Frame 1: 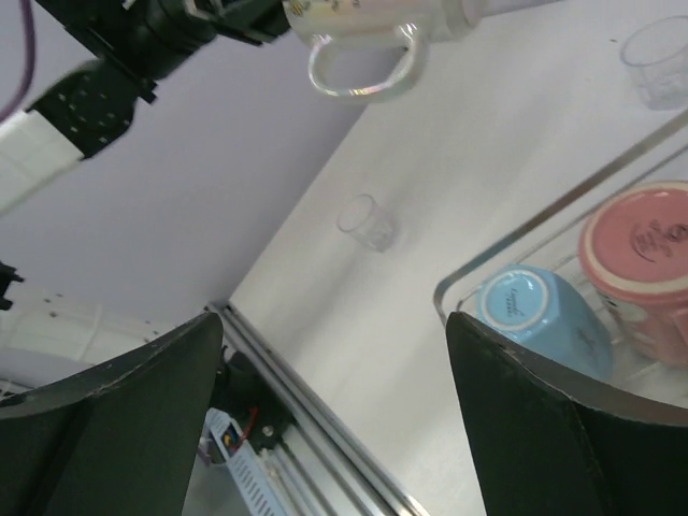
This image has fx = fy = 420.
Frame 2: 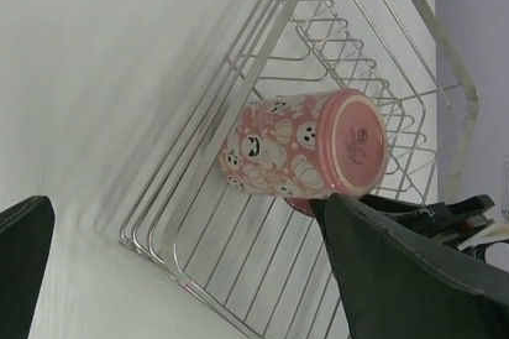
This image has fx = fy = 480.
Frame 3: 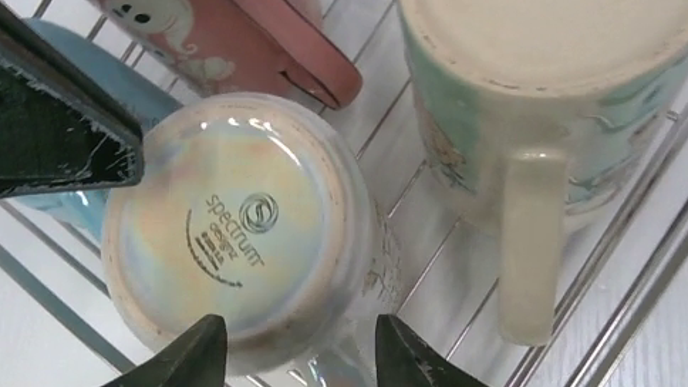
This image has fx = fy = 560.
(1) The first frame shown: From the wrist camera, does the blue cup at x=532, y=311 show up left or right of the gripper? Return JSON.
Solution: {"value": "right"}
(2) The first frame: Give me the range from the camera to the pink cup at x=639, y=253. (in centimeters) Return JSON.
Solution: {"value_cm": 24.8}
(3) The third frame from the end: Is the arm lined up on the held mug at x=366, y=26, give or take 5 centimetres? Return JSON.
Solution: {"value": true}
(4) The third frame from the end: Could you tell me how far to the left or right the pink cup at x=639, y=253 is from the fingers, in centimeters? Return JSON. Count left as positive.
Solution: {"left_cm": -18.0}
